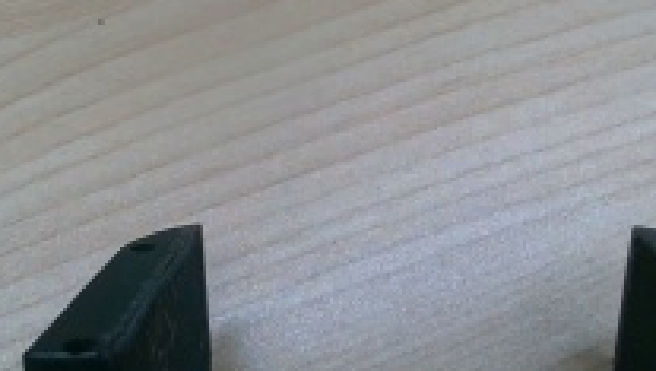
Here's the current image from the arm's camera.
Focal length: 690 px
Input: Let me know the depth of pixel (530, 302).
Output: approx. 110 mm
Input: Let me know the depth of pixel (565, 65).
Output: approx. 139 mm
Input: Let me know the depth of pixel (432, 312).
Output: approx. 109 mm
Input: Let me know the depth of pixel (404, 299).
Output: approx. 111 mm
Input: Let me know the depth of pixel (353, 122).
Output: approx. 132 mm
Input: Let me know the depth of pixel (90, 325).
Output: approx. 69 mm
